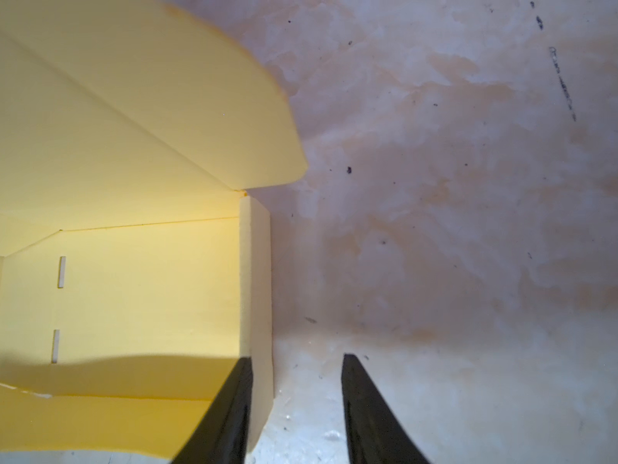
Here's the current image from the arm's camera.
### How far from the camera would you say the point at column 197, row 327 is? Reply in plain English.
The point at column 197, row 327 lies at roughly 15.3 centimetres from the camera.

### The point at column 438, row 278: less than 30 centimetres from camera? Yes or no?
Yes.

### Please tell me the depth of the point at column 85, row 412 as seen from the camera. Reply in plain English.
In this image, the depth of the point at column 85, row 412 is roughly 14.4 centimetres.

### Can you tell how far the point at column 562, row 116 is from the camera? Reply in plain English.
The depth of the point at column 562, row 116 is 14.8 centimetres.

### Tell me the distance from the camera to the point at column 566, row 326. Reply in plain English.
The camera depth at the point at column 566, row 326 is 13.6 centimetres.

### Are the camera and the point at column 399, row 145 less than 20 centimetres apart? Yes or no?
Yes.

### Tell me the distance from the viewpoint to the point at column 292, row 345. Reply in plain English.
Measured from the camera, the point at column 292, row 345 is 14.7 centimetres away.

